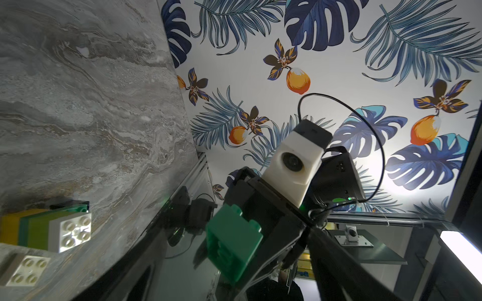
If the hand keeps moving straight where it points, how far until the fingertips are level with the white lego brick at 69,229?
0.071 meters

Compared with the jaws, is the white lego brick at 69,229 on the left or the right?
Left

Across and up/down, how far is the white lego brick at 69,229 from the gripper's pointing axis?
Left 0.197 meters / down 0.086 meters

